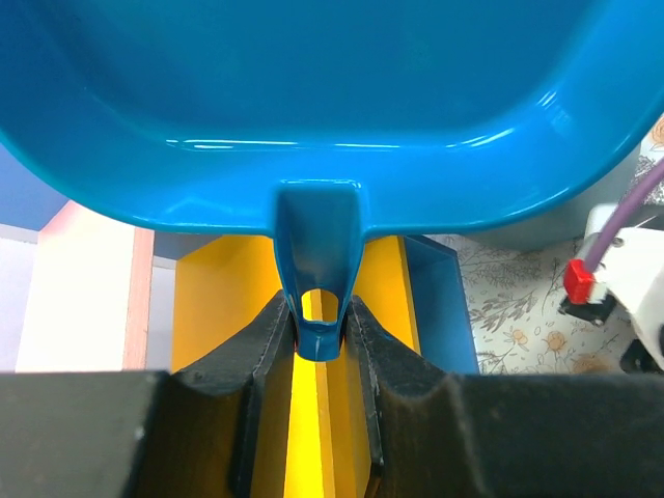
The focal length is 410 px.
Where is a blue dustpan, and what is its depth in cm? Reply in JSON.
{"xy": [324, 127], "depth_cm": 9.8}
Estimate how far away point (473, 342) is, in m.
0.480
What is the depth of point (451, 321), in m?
0.495
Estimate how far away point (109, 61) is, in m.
0.085
